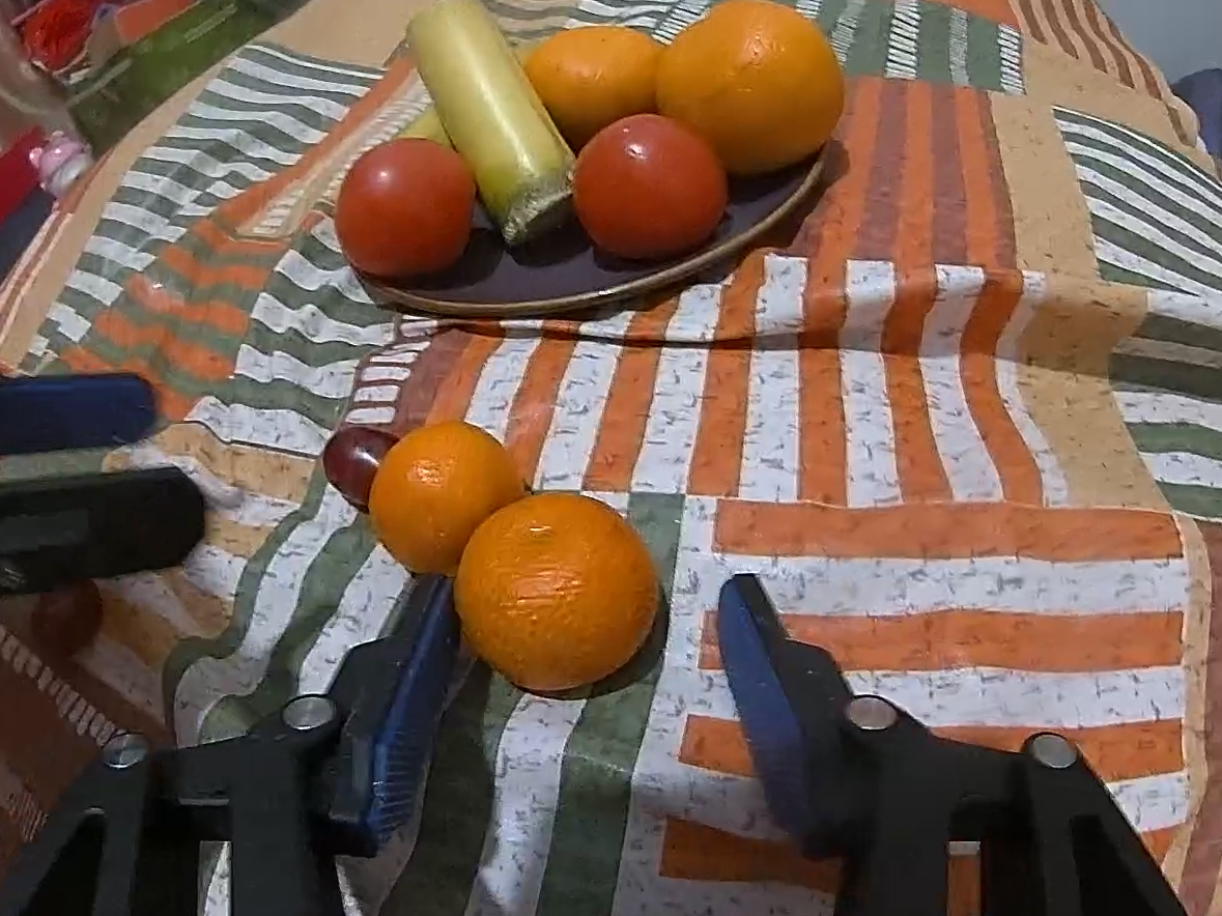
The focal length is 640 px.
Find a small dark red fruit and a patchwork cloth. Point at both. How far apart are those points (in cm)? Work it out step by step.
Small dark red fruit: pixel (354, 460), depth ~ 15.3 cm
Patchwork cloth: pixel (914, 424), depth ~ 14.1 cm
Offset in the image plane ~ 13.8 cm
Depth offset = 15.3 - 14.1 = 1.2 cm
Straight-line distance = sqrt(offset in the image plane**2 + depth offset**2) = sqrt(13.8**2 + 1.2**2) = 13.9 cm
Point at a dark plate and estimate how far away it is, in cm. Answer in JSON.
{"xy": [665, 274], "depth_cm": 17.3}
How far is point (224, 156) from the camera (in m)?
0.33
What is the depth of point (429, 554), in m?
0.13
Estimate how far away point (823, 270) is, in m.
0.16
